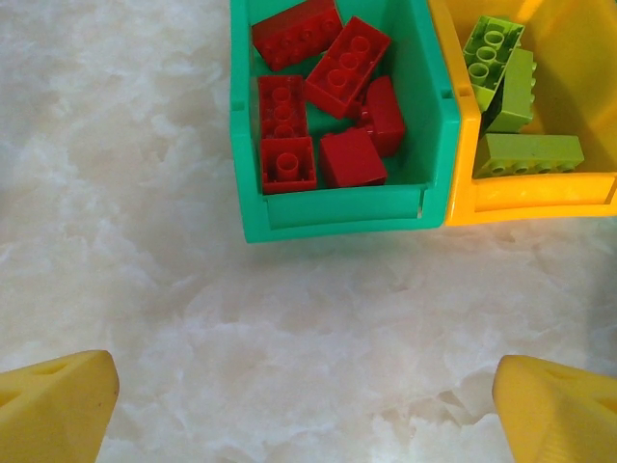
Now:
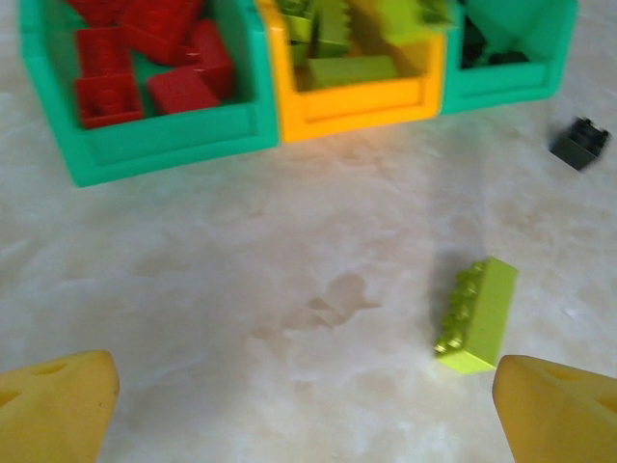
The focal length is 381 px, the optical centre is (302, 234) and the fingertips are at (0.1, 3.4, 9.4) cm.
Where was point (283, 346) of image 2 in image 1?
[409, 434]
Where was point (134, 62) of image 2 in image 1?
[307, 112]
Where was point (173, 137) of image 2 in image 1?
[341, 211]
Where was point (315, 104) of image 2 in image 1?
[489, 192]
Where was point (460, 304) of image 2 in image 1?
out of view
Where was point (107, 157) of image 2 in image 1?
[278, 222]
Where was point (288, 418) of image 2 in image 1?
out of view
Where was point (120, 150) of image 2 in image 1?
[292, 218]
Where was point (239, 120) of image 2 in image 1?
[407, 200]
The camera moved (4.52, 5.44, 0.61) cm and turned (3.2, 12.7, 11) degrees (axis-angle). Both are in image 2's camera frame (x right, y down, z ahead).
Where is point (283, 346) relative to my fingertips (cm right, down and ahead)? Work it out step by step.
In image 1: (409, 434)
Lens distortion: small
With the camera's turn undone = (409, 434) rotated by (-3.2, -12.7, -11) degrees = (361, 436)
Shift in y = 436 - 346 = 90 px
Pixels from centre = 436 - 234 = 202 px
Depth = (focal length * move down - pixels from centre * move ahead) / shift = (381 * 5.44 - 202 * 0.61) / 90 = (2072.64 - 123.22) / 90 = 1949.42 / 90 = 21.7 cm
Right of the camera = (x - centre x) * depth / focal length = (283 - 302) * 21.7 / 381 = -1.1 cm
Down from the camera = (y - centre y) * depth / focal length = (346 - 234) * 21.7 / 381 = 6.4 cm
Offset = (right, down, depth) - fingertips = (-1.1, 6.4, 21.7) - (0.1, 3.4, 9.4) = (-1.2, 3.0, 12.3) cm
Would the fingertips close on that exact spot? no
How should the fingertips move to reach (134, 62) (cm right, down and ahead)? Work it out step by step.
In image 1: (307, 112)
Lens distortion: small
With the camera's turn undone = (307, 112) rotated by (-3.2, -12.7, -11) degrees = (201, 141)
Shift in y = 141 - 62 = 79 px
Pixels from centre = 141 - 234 = -93 px
Depth = (focal length * move down - pixels from centre * move ahead) / shift = (381 * 5.44 - (-93) * 0.61) / 79 = (2072.64 - (-56.73)) / 79 = 2129.37 / 79 = 27.0 cm
Right of the camera ≈ -12.0 cm
Down from the camera ≈ -12.4 cm
Offset = (right, down, depth) - fingertips = (-12.0, -12.4, 27.0) - (0.1, 3.4, 9.4) = (-12.1, -15.8, 17.6) cm
Would the fingertips close on that exact spot? no
